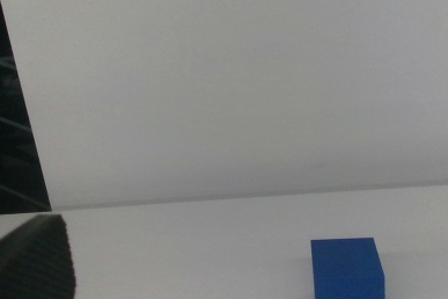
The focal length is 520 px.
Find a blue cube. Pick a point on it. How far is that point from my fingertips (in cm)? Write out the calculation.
Where the fingertips would meet: pixel (271, 251), depth ≈ 11.9 cm
Blue cube: pixel (349, 277), depth ≈ 36.2 cm
Forward = object depth - fingertip depth = 36.2 - 11.9 = 24.3 cm
Right of the fingertips ≈ 6.1 cm
Down from the fingertips ≈ 8.1 cm
Total distance = √(forward² + right² + down²) = √(24.3² + 6.1² + 8.1²) = 26.3 cm
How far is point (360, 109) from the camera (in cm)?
60.2
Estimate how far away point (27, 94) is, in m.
0.597
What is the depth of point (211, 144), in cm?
61.7
